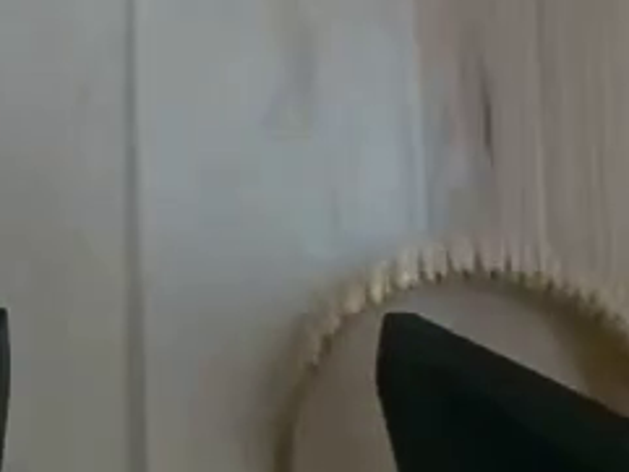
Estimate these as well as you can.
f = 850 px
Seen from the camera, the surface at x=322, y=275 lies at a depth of 13.2 cm.
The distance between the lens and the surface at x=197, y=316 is 12.8 cm.
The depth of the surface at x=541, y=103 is 14.0 cm.
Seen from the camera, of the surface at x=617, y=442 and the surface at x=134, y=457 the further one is the surface at x=134, y=457.
